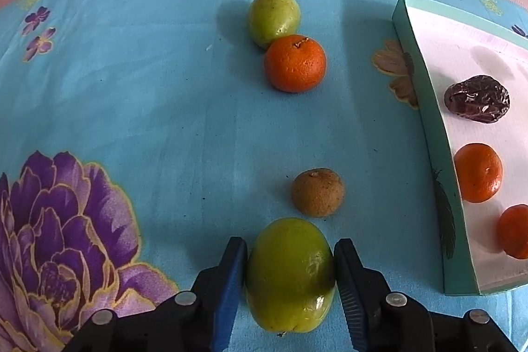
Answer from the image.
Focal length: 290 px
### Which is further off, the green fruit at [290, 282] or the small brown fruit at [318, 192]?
the small brown fruit

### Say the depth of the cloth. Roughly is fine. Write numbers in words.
sixteen centimetres

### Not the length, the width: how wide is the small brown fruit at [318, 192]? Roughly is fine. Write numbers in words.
three centimetres

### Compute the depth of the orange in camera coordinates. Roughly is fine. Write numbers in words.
sixteen centimetres

